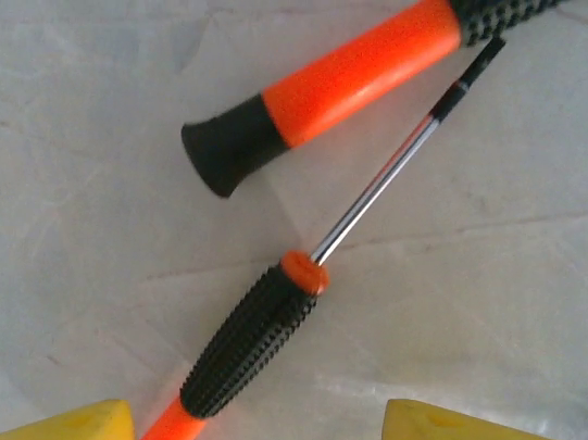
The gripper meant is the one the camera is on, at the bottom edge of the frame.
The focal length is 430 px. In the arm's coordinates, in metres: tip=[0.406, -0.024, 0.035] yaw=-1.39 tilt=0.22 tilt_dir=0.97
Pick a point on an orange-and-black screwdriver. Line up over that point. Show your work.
Orange-and-black screwdriver: pixel (245, 348)
Going straight down, the gripper lands at: (267, 384)
Gap right in the image ~ -0.003 m
Gap up in the image ~ 0.016 m
Image right, in the arm's axes = (cos(yaw), sin(yaw)) = (cos(-1.39), sin(-1.39)) = (0.180, -0.984)
Image up, in the arm's axes = (-sin(yaw), cos(yaw)) = (0.984, 0.180)
Move = gap right * image right + gap up * image up = -0.003 * (0.180, -0.984) + 0.016 * (0.984, 0.180) = (0.015, 0.006) m
New position = tip + move = (0.406, -0.024) + (0.015, 0.006) = (0.421, -0.018) m
Length of the move = sqrt(0.015**2 + 0.006**2) = 0.016 m
Lined up before the move (within 0.02 m)? 0.016 < 0.02, so yes
